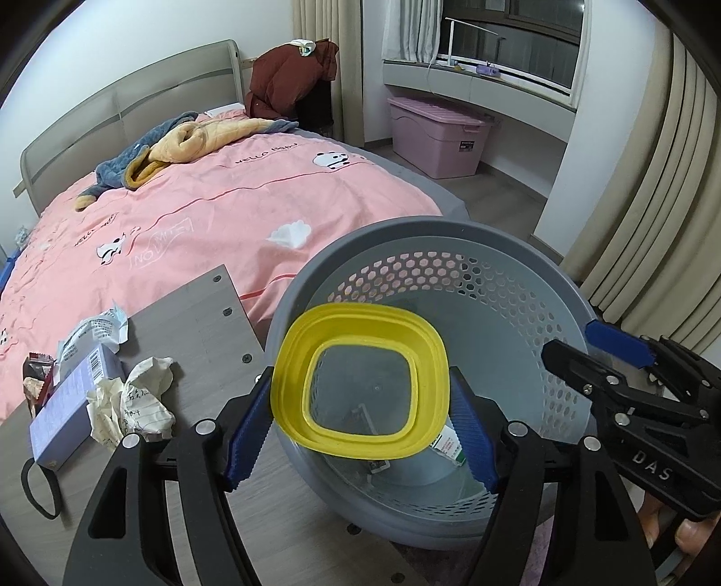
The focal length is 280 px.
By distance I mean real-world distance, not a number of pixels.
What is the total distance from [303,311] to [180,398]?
0.386ft

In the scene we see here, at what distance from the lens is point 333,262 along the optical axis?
0.726 ft

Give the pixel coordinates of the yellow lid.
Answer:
[360,381]

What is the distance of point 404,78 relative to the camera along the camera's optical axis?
1436mm

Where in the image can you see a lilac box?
(68, 409)

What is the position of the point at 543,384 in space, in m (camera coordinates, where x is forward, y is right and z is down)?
(0.231, 0.184, 0.078)

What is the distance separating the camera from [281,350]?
0.116m

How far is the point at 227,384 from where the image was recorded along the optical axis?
0.176 meters

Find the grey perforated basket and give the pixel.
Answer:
(495,279)

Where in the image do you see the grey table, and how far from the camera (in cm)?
[198, 324], 20.7 cm

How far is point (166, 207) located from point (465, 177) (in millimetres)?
1840

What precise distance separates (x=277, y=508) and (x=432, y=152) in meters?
1.864

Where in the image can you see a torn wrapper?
(97, 331)

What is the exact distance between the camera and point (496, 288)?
0.888ft

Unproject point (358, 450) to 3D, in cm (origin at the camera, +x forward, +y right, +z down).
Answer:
(10.2, -0.2, 5.8)

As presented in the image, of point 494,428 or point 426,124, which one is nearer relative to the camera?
point 494,428

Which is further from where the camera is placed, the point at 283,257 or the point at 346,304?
the point at 283,257

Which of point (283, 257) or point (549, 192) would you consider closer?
point (283, 257)

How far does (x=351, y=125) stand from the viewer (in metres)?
1.725

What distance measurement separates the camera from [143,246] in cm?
37.3

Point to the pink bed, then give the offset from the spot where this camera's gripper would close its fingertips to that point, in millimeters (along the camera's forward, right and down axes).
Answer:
[203, 211], offset (272, -275, -202)

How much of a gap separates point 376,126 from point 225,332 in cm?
219.9

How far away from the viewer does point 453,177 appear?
1.680 metres
